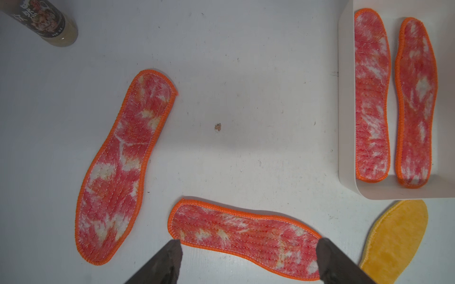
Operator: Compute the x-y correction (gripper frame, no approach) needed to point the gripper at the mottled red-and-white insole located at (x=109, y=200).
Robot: It's 7.3 in to the left and 2.9 in down.
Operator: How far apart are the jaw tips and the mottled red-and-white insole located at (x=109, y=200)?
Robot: I estimate 8.9 in.
